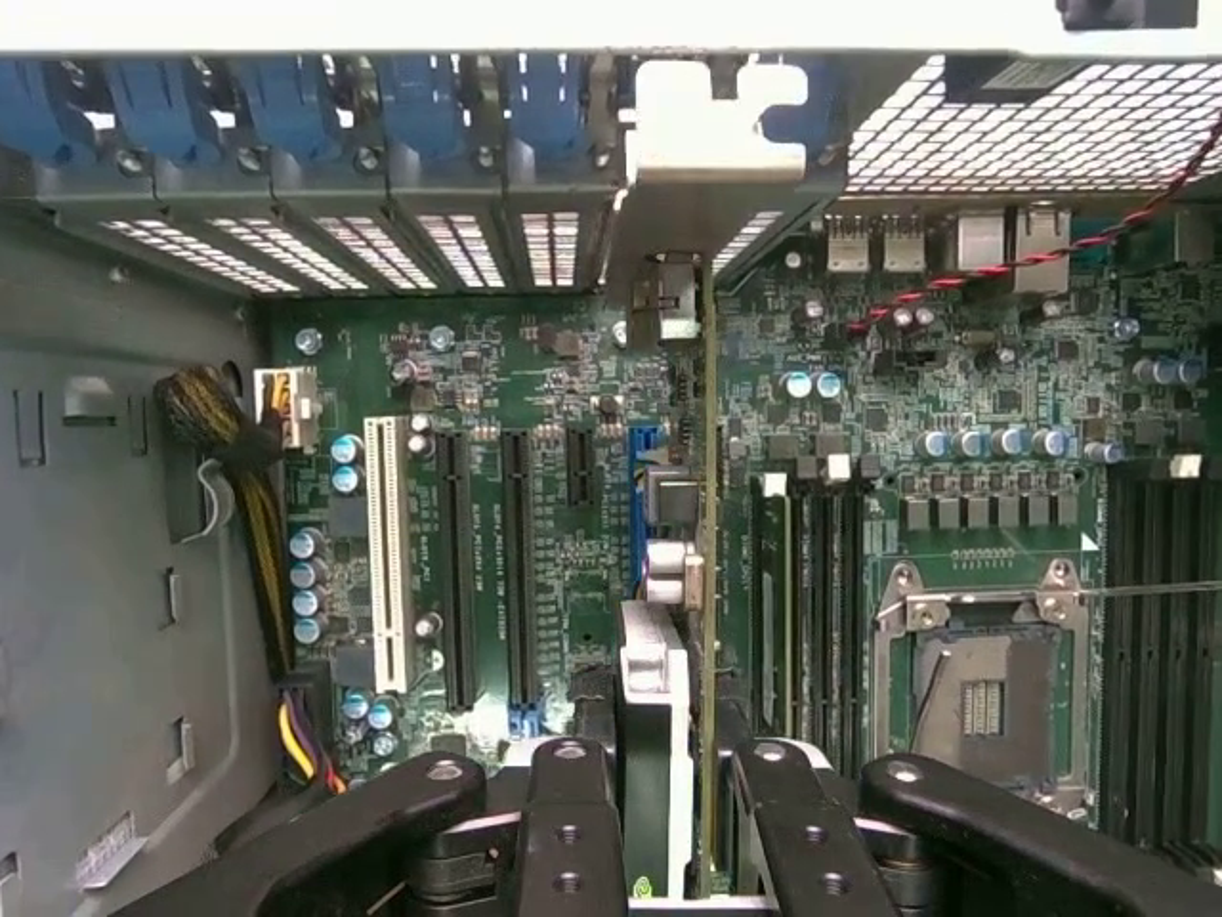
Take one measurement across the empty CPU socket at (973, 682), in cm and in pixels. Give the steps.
Physical span ≈ 7.7 cm
Endpoints: (873, 682), (1087, 682)
Apparent span = 1087 - 873 = 214 px
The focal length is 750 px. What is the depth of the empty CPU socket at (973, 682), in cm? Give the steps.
Depth = focal length × physical span / apparent span = 750 × 7.7 / 214 = 27.0 cm
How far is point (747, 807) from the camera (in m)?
0.096
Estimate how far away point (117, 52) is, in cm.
9.0
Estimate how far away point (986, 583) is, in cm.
25.5
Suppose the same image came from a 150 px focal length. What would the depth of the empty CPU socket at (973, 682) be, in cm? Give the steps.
Depth = focal length × physical span / apparent span = 150 × 7.7 / 214 = 5.4 cm
